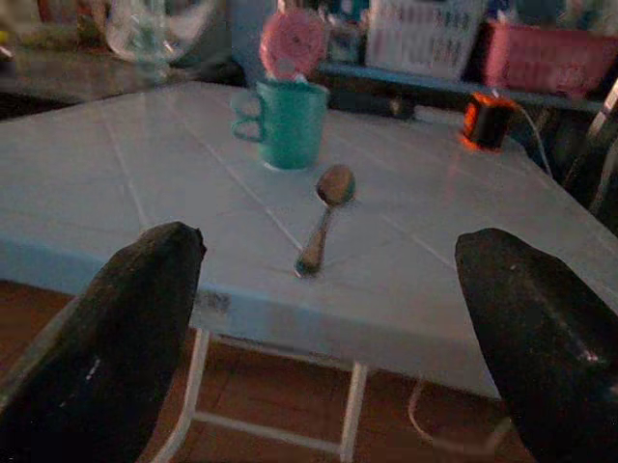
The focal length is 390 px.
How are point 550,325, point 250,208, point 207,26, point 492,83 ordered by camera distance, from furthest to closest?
point 207,26, point 492,83, point 250,208, point 550,325

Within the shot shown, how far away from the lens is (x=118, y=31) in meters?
1.027

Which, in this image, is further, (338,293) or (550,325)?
(338,293)

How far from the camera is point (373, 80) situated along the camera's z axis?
2.787ft

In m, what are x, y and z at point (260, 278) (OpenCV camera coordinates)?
(-0.032, 0.035, 0.251)

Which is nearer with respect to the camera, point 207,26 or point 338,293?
point 338,293

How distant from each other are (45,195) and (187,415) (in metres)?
0.606

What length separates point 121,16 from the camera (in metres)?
1.035

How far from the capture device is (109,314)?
0.200 ft

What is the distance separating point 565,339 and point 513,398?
22 millimetres

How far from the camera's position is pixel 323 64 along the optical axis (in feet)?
2.755

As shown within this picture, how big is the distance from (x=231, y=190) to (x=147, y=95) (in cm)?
46.9

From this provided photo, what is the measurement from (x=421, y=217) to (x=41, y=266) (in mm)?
307

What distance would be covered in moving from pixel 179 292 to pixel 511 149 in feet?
2.304

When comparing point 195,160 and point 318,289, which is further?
point 195,160

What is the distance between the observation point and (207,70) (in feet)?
3.279

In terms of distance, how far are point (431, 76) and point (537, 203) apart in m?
0.452

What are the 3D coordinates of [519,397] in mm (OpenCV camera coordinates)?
(40, 33, 73)

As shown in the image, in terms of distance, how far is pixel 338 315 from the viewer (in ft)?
0.747

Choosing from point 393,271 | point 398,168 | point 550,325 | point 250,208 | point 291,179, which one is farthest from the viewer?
point 398,168

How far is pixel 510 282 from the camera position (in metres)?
0.076

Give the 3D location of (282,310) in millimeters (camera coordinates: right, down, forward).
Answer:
(-17, 51, 232)

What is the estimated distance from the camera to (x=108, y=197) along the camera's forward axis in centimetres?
32.2
